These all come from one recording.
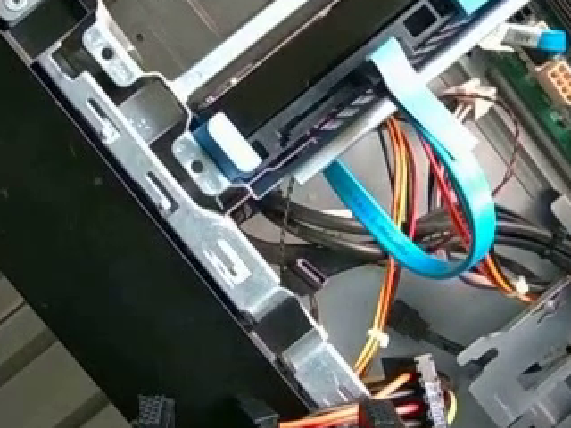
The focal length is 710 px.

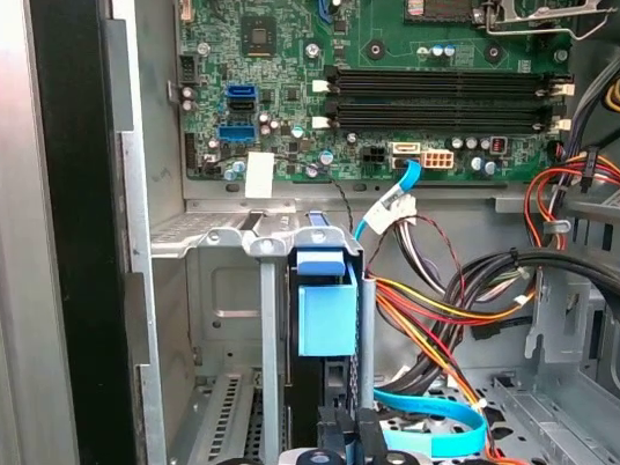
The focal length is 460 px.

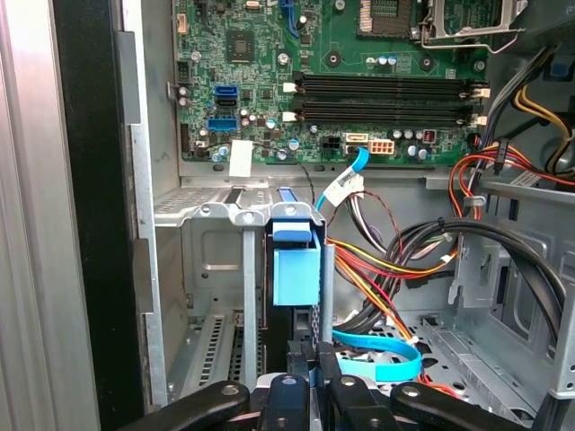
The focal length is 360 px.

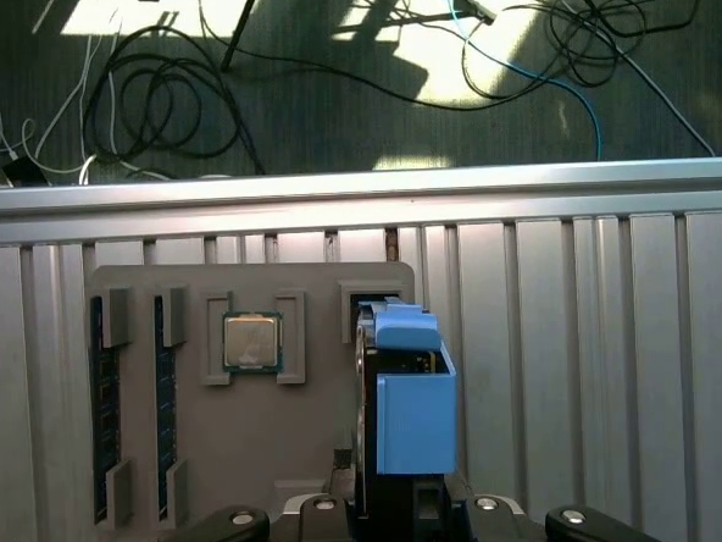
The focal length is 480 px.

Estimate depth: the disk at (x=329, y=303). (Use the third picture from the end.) 6.4 inches
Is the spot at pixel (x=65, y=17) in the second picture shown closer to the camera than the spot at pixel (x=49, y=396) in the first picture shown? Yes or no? yes
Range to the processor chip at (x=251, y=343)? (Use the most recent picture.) 11.7 inches
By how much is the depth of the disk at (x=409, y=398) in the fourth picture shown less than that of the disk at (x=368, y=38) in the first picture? 2.9 inches
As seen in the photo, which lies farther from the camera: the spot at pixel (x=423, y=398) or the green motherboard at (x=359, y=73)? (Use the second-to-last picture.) the green motherboard at (x=359, y=73)
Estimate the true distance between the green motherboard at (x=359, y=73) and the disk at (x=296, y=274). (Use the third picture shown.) 7.4 inches
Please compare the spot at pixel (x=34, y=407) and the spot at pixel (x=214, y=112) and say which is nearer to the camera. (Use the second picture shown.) the spot at pixel (x=34, y=407)
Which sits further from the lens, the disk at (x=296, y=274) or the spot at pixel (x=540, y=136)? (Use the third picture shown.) the spot at pixel (x=540, y=136)
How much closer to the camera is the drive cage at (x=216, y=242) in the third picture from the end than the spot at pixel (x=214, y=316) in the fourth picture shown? 5.8 inches
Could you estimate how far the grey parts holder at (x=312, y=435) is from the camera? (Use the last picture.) 12.2 inches
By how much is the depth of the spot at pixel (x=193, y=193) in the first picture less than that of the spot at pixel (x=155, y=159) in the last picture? 38.8 inches
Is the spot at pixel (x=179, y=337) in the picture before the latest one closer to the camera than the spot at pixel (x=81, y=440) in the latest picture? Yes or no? yes
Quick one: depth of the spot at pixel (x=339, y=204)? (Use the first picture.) 13.5 inches
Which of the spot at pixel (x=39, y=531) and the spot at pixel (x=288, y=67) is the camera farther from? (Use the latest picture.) the spot at pixel (x=288, y=67)
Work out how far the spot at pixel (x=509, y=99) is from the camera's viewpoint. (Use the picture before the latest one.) 10.8 inches
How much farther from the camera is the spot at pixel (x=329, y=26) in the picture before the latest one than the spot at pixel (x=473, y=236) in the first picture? 3.3 inches
